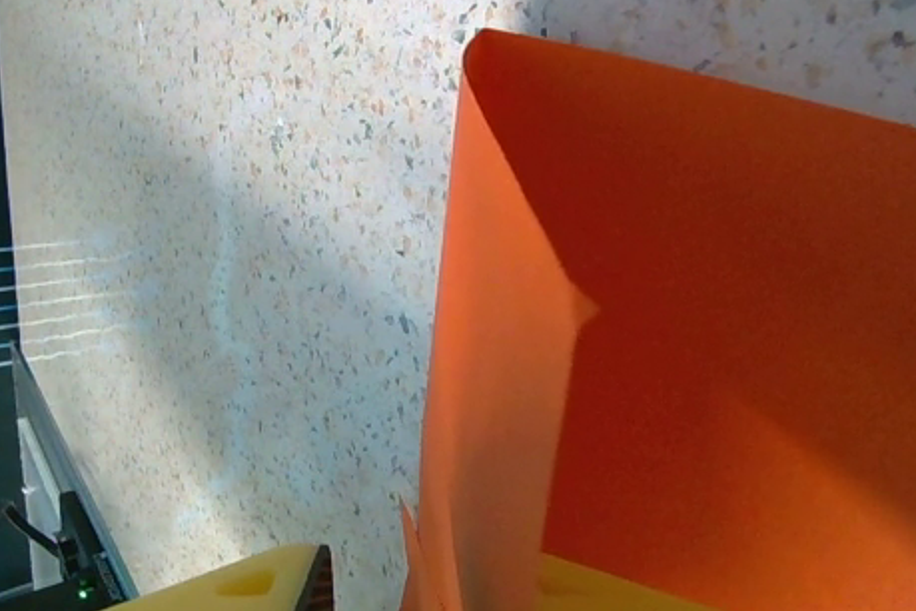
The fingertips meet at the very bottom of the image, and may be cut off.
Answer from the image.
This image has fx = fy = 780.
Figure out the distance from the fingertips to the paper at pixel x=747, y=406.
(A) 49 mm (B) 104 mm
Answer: A
